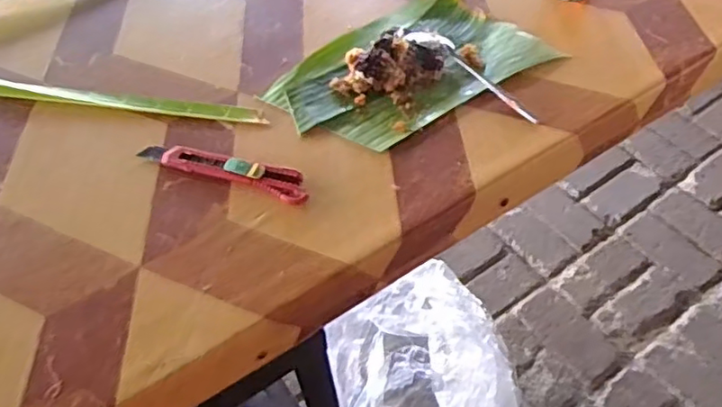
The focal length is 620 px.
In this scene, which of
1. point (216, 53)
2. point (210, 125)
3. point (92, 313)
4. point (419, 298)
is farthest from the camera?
point (419, 298)

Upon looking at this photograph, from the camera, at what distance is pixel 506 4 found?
0.702 metres

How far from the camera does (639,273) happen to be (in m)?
1.306

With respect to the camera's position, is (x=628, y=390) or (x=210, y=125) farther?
(x=628, y=390)

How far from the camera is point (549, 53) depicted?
2.101 feet

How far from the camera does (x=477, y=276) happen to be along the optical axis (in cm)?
131.3

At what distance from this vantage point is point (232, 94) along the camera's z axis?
621 millimetres

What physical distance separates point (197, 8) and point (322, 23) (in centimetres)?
15.1

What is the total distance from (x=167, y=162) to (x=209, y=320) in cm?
17.0

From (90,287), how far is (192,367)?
0.113m

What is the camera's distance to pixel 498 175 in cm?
53.8

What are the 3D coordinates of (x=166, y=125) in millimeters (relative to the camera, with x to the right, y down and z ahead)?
(-189, -76, 601)

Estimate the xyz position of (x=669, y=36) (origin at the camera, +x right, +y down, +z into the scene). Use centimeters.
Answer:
(32.3, -17.5, 64.5)

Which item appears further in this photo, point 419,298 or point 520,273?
point 520,273

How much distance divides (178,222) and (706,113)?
1.531m

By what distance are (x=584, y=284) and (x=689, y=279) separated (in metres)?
0.220

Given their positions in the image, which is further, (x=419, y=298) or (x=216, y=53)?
(x=419, y=298)

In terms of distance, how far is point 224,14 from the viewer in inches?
27.72

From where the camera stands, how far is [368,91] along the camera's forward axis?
607 millimetres

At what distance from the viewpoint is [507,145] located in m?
0.558

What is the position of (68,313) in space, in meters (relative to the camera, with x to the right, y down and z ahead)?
(-0.223, 0.084, 0.469)

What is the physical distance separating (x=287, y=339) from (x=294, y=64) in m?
0.291

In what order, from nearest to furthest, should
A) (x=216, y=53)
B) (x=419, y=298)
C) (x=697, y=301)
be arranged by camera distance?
(x=216, y=53), (x=419, y=298), (x=697, y=301)
